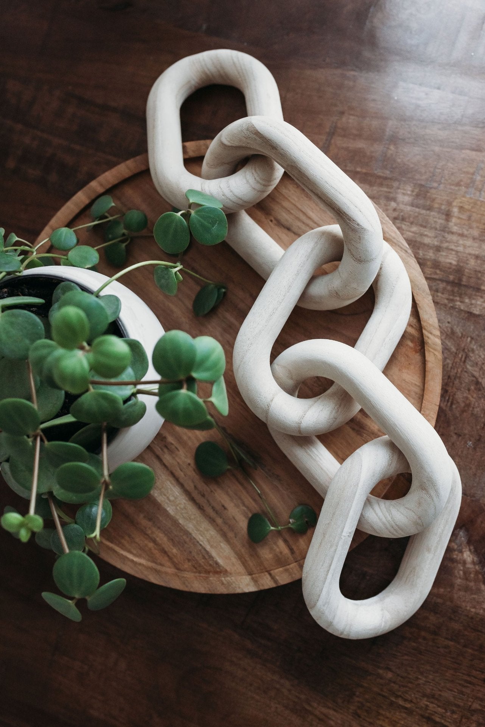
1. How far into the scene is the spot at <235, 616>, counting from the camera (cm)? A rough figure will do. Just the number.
56
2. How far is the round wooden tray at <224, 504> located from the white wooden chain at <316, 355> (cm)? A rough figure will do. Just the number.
14
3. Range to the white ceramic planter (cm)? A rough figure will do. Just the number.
43
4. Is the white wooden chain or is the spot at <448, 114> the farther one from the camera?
spot at <448, 114>
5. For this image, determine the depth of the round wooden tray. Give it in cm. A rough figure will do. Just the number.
51
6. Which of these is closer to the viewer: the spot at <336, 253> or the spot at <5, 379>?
spot at <5, 379>
